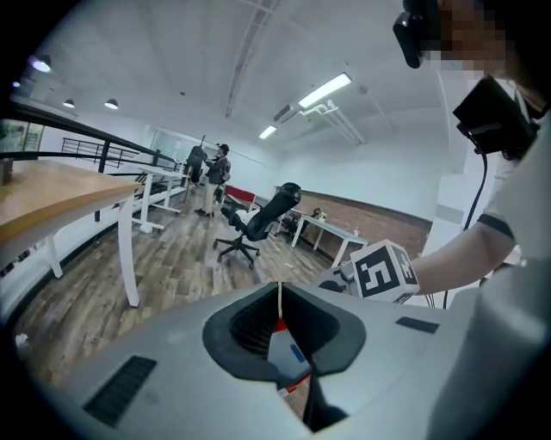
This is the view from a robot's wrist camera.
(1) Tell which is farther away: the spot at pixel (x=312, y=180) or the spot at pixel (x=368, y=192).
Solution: The spot at pixel (x=312, y=180) is farther.
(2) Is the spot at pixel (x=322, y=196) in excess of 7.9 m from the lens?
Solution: no
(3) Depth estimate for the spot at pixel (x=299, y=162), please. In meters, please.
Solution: Maybe 4.48 m.
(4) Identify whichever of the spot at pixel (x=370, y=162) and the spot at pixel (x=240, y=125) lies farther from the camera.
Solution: The spot at pixel (x=240, y=125) sits farther back.
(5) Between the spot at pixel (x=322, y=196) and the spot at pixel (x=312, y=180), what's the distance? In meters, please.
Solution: I get 0.67 m.
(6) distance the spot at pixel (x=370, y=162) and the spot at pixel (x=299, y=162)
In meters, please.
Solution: 2.66 m
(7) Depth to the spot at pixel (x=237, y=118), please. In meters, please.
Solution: The camera is 4.29 m from the spot at pixel (x=237, y=118).
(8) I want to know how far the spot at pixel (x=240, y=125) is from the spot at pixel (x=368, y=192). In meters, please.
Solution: 5.26 m
